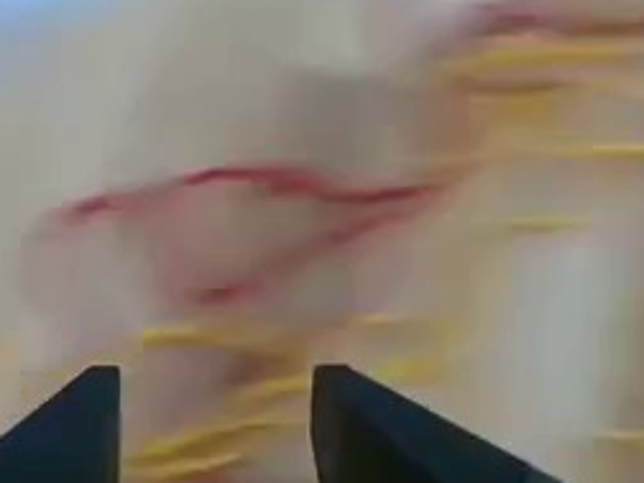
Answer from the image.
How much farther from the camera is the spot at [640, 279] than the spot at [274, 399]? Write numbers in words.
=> three centimetres
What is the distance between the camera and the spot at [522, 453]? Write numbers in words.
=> twenty centimetres
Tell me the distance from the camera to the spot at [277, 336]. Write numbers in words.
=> twenty centimetres
